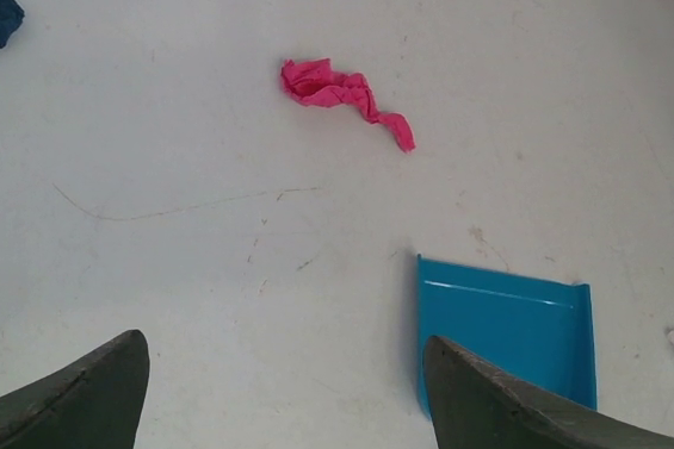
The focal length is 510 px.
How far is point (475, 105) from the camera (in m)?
0.37
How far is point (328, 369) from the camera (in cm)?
31.7
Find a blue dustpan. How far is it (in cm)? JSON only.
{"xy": [507, 340], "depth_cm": 33.8}
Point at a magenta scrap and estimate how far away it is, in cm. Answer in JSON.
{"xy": [342, 93], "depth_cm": 33.7}
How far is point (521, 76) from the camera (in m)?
0.38
